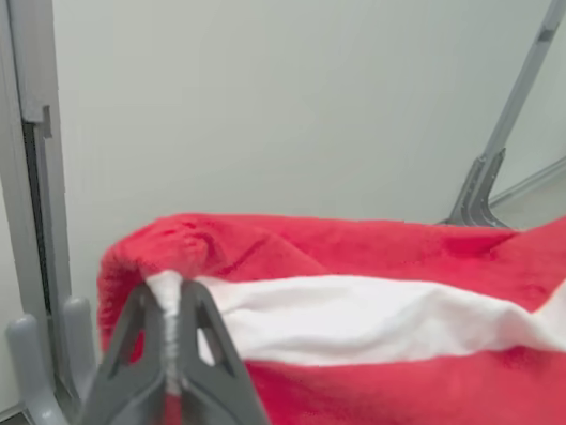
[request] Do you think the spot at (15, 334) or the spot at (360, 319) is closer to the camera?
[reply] The spot at (360, 319).
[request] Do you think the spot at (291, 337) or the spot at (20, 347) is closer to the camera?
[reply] The spot at (291, 337).
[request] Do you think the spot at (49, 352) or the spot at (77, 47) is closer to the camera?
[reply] The spot at (77, 47).
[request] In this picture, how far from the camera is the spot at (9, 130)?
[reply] About 48.8 cm.
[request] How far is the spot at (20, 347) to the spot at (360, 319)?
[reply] About 59.7 cm.
